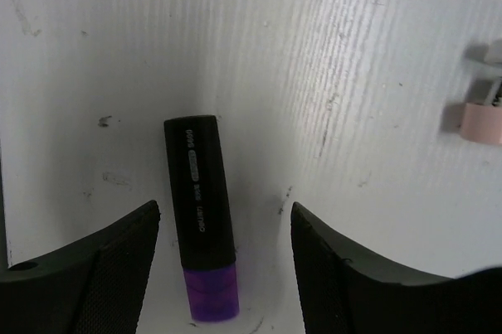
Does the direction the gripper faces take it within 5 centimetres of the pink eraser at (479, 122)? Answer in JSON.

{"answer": false}

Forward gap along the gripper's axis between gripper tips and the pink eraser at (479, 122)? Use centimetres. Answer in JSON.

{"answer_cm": 2.0}

